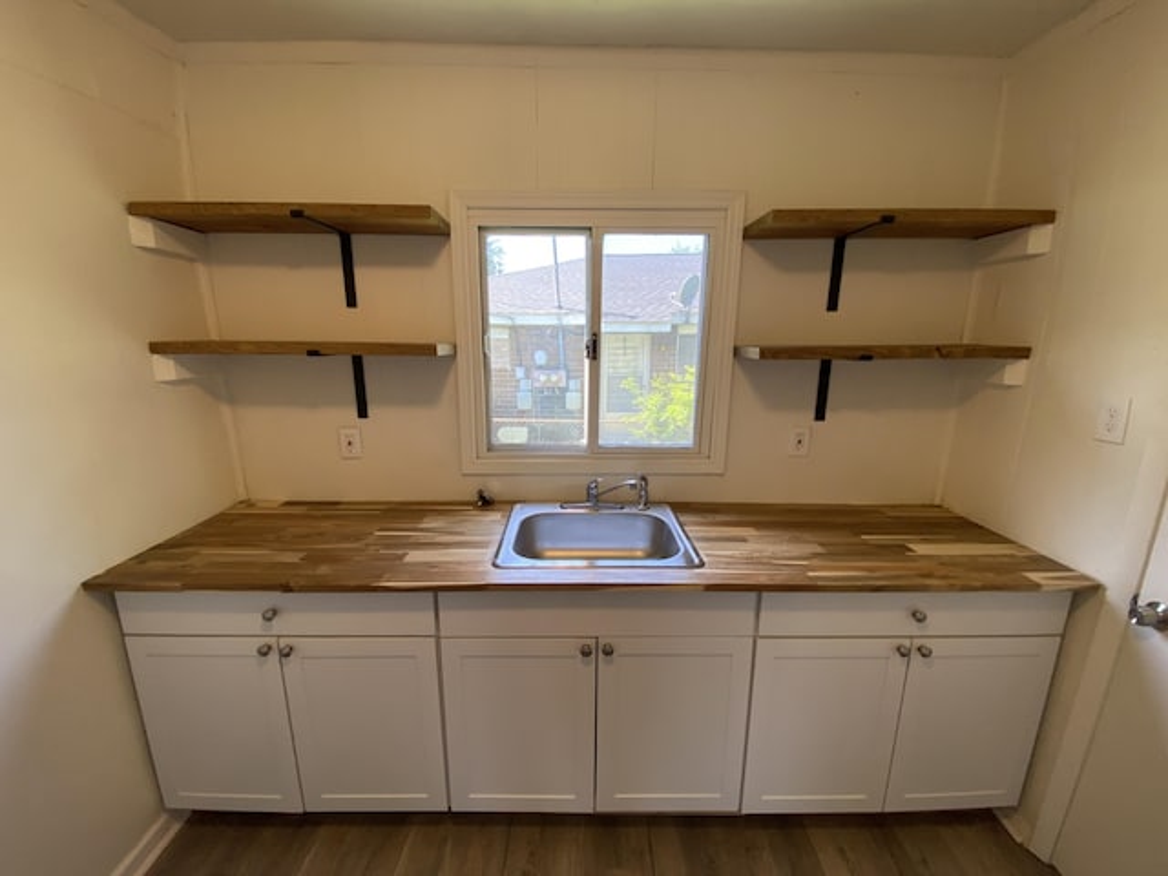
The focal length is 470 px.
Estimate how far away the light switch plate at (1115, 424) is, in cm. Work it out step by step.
Endpoints: (1115, 400), (1109, 444)
True span ≈ 11.4 cm
Span in the image = sqrt((1115 - 1109)^2 + (444 - 400)^2) = 44 px
Depth = focal length * true span / span in the image = 470 * 11.4 / 44 = 121.8 cm
